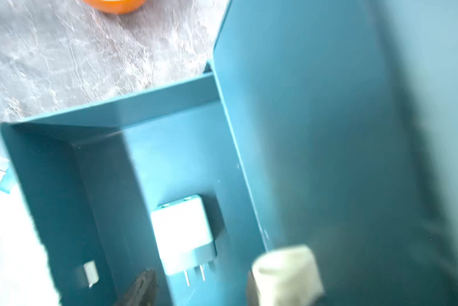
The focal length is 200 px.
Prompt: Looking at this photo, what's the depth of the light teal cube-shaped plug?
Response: Around 14 cm.

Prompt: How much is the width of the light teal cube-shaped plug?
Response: Approximately 4 cm.

